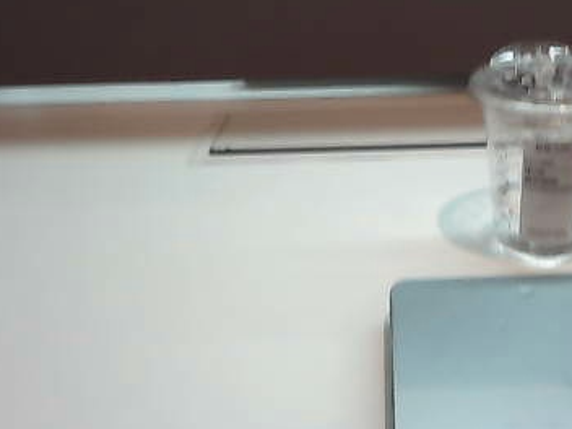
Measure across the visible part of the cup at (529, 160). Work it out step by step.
Physical size ≈ 12.8 cm
Endpoints: (502, 244), (567, 46)
Size in pixels = √((567 − 502)² + (244 − 46)²) = 208 px
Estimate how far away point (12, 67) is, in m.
0.727
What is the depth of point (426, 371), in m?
0.337
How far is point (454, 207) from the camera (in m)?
0.525
